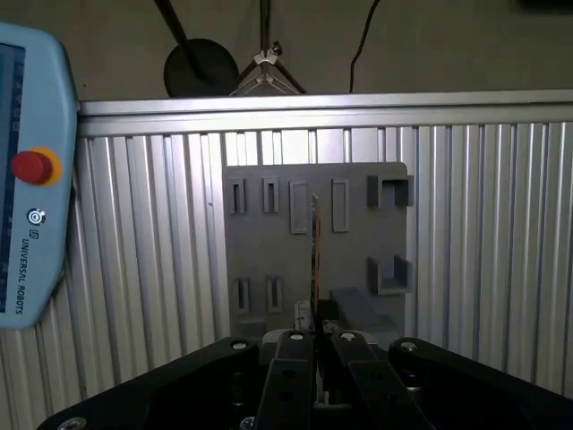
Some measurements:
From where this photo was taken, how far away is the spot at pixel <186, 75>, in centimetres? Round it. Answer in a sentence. The spot at pixel <186, 75> sits 110cm from the camera.
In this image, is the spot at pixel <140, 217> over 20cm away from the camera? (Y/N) Y.
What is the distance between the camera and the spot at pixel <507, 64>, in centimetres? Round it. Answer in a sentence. In this image, the depth of the spot at pixel <507, 64> is roughly 121cm.
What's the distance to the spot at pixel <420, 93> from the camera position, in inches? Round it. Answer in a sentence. From the lens, the spot at pixel <420, 93> is about 16in away.
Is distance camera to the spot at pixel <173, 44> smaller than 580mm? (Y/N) N.
